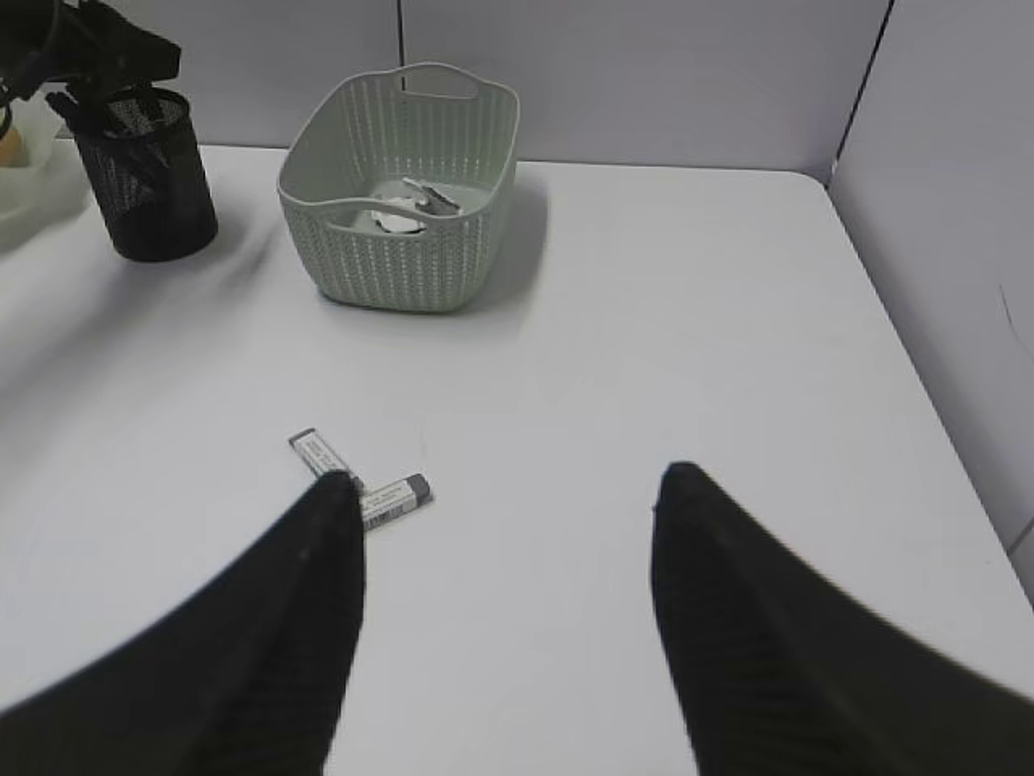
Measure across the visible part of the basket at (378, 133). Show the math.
Real size ~ 15.5 cm
Edge pixels: (283, 166), (508, 202)
Size in the image = sqrt((508 - 283)**2 + (202 - 166)**2) = 228 px
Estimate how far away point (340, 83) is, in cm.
69.0
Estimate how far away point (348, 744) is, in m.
0.35
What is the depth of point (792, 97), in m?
0.69
